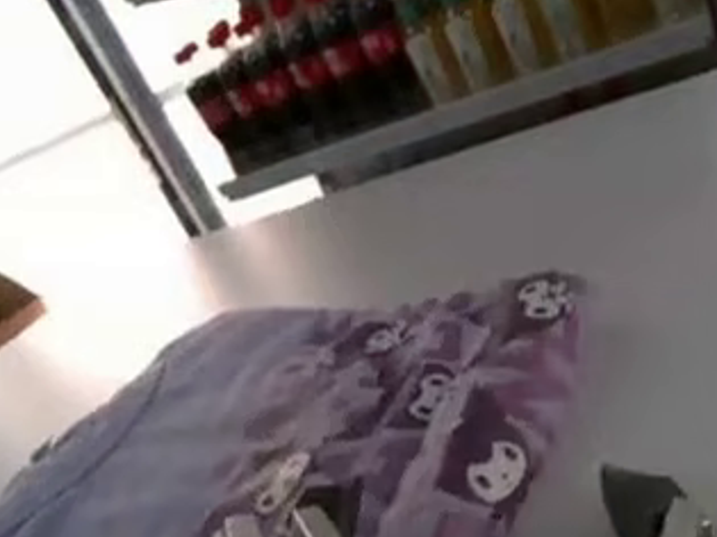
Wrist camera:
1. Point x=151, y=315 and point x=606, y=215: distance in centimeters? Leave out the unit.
39.2
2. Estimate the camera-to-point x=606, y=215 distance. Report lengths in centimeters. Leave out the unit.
40.8
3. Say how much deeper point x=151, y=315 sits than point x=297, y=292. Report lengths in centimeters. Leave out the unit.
11.6
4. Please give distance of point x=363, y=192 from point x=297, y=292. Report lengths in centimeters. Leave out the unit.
15.4
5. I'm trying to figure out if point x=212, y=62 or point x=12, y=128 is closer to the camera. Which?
point x=212, y=62
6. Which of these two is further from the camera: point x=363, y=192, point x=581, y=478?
point x=363, y=192
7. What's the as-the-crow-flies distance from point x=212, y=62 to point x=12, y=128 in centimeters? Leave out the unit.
142.0
